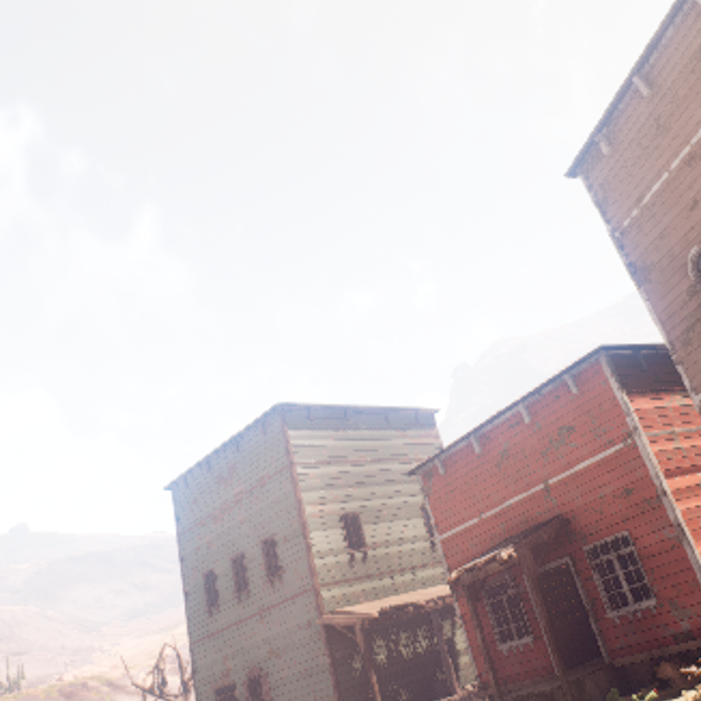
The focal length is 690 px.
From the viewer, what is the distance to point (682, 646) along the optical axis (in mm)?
14198

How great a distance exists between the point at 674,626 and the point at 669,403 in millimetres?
4828

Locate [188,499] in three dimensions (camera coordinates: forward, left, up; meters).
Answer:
(29.42, 6.37, -5.80)

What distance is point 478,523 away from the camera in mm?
19509

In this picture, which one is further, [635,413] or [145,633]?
[145,633]

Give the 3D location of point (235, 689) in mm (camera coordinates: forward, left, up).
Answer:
(25626, 3764, -11381)

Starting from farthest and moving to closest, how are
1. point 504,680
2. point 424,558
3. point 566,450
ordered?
point 424,558 > point 504,680 > point 566,450

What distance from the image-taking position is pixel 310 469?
81.6 ft

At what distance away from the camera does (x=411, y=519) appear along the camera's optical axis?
2681cm

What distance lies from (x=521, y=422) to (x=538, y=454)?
96 centimetres

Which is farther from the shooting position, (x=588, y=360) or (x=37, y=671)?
(x=37, y=671)

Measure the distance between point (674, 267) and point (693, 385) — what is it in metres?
2.43

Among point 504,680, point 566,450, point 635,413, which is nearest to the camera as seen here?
point 635,413

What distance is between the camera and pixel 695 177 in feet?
40.5

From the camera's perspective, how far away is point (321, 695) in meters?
22.3

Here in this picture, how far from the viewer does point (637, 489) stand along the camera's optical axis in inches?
595

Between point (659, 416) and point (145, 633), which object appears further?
point (145, 633)

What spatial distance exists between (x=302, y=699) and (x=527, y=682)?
8.12 m

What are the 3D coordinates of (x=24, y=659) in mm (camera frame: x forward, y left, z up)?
(73186, 30663, -28834)

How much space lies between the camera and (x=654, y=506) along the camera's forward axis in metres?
14.7

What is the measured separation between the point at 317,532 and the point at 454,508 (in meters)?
5.56

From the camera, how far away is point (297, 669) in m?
23.2

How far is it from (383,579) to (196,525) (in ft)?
27.0
